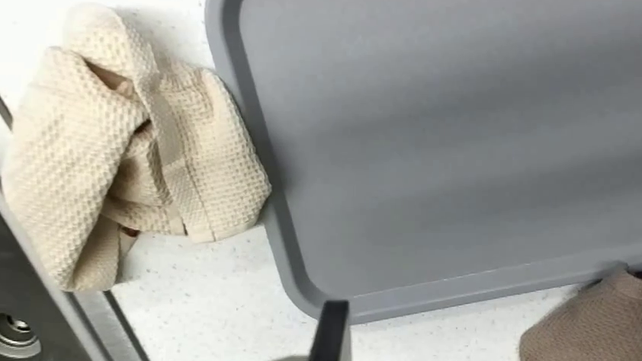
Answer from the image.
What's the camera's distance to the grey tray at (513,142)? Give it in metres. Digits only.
0.446
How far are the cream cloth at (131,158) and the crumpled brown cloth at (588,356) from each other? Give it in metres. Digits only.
0.406
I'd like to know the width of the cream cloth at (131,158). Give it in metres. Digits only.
0.163
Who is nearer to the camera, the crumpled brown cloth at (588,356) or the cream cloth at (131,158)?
cream cloth
